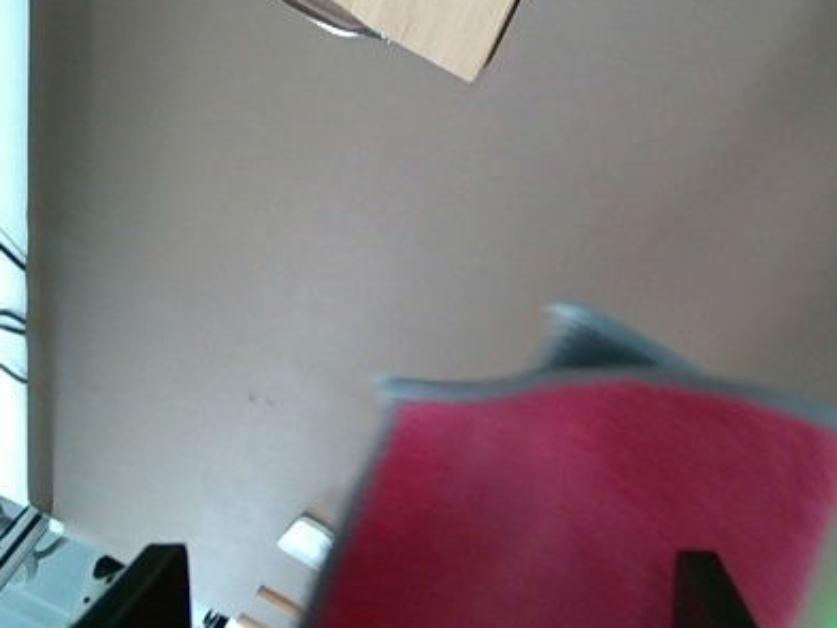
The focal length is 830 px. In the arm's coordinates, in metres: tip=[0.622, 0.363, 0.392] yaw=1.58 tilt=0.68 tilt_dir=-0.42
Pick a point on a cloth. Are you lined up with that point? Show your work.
Cloth: pixel (573, 582)
Going straight down, the gripper lands at: (438, 565)
Offset right in the image ≈ 0.026 m
Offset up in the image ≈ 0.000 m
Image right, in the arm's axes = (cos(yaw), sin(yaw)) = (cos(1.58), sin(1.58)) = (-0.009, 1.000)
Image up, in the arm's axes = (-sin(yaw), cos(yaw)) = (-1.000, -0.009)
Move = offset right · image right + offset up · image up = 0.026 · (-0.009, 1.000) + 0.000 · (-1.000, -0.009) = (0.000, 0.026) m
Goal = tip + move = (0.622, 0.363) + (0.000, 0.026) = (0.622, 0.389) m
Length of the move = √(0.000² + 0.026²) = 0.026 m
Lined up (within 0.02 m)? 0.026 ≥ 0.02, so no
